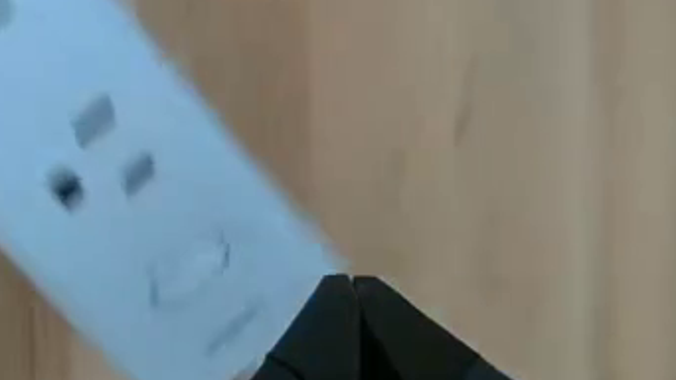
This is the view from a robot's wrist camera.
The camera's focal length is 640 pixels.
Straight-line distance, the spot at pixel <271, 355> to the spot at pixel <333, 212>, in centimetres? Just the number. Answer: 12.1
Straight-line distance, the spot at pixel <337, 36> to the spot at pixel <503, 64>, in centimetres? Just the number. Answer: 5.6
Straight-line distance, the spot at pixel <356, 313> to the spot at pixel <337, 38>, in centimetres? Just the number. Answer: 12.3
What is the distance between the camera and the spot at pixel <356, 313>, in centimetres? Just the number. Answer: 8.8
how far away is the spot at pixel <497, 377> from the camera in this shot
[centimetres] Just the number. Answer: 7.0
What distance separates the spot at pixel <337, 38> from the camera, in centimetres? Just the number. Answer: 19.4
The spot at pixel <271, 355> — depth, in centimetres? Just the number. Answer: 7.4
